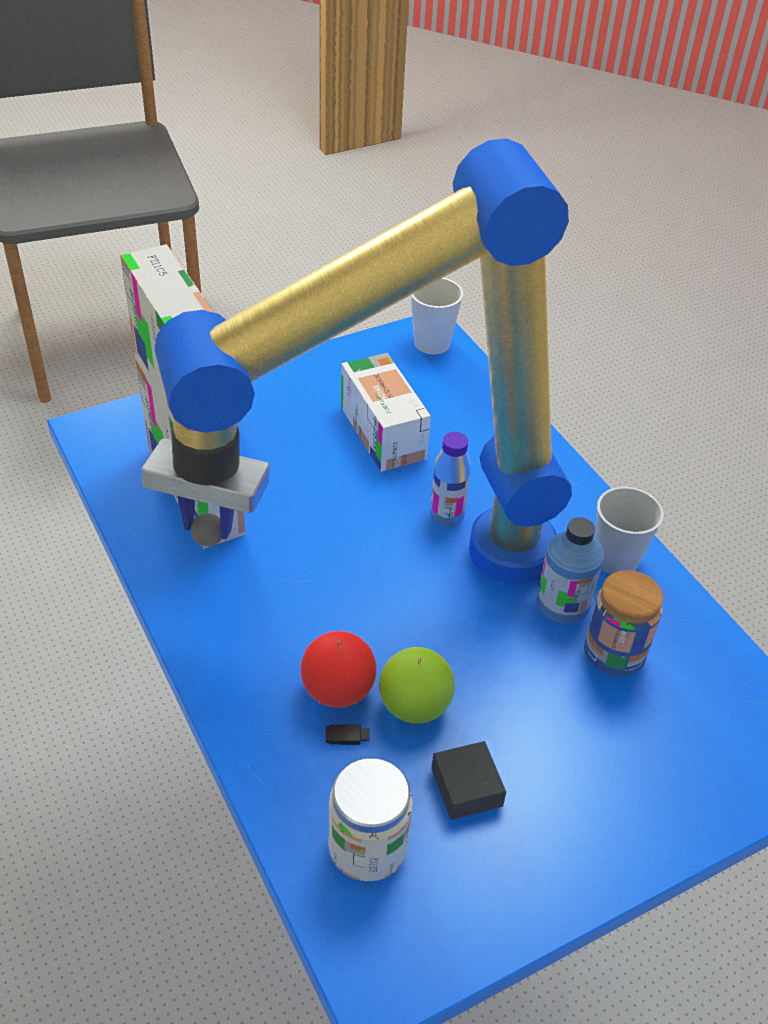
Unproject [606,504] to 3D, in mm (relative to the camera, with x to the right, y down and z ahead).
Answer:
(264, -9, 1331)

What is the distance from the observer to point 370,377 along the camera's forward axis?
146.9 cm

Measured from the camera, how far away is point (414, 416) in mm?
1418

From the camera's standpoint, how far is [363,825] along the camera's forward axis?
989 mm

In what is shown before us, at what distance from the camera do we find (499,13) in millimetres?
4075

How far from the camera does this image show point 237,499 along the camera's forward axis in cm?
110.5

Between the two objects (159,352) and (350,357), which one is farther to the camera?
(350,357)

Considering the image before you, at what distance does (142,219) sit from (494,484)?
4.731ft

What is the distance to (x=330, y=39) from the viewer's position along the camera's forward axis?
3278mm

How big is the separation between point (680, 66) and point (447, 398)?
2.896 m

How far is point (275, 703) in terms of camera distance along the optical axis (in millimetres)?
1198

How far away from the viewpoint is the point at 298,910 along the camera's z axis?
1.039m

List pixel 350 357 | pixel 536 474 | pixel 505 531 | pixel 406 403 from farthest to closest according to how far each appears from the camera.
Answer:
pixel 350 357
pixel 406 403
pixel 505 531
pixel 536 474

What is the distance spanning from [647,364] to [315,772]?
1.970 m

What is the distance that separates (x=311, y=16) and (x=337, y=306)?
145.82 inches

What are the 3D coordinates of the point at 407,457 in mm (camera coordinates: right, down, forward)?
(30, -71, 1457)

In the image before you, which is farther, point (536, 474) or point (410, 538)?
point (410, 538)
